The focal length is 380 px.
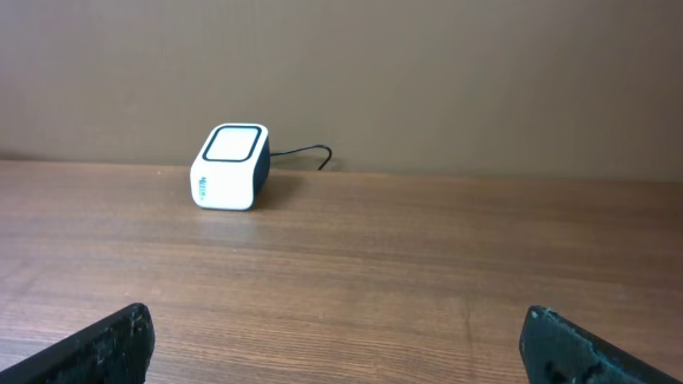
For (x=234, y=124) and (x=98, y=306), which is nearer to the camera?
(x=98, y=306)

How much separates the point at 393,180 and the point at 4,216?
553mm

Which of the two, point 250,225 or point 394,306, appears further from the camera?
point 250,225

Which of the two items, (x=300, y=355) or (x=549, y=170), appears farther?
(x=549, y=170)

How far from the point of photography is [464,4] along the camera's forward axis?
0.505 meters

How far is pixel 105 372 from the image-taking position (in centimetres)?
7.7

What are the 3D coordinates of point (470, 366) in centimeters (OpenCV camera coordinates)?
(9.9, 13.5, 29.8)

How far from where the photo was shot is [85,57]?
0.615m

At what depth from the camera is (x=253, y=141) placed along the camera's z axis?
1.775 ft

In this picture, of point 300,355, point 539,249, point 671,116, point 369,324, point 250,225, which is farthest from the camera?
point 671,116

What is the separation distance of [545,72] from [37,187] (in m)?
0.788

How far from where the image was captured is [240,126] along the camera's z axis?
1.869 feet

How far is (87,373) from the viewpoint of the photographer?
7.1 centimetres

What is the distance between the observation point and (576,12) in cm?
49.2

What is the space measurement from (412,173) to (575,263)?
279mm

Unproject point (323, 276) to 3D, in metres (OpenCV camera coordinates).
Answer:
(-0.018, 0.087, 0.396)

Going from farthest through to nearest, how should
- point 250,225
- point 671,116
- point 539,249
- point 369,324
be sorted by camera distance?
point 671,116, point 250,225, point 539,249, point 369,324

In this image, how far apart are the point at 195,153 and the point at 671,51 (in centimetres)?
72.1

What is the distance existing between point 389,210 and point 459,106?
0.642 ft

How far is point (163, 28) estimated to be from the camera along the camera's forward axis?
576 mm

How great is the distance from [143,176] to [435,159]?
48.2cm

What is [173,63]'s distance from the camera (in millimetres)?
598

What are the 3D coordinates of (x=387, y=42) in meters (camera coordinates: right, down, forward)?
(0.066, -0.213, 0.542)
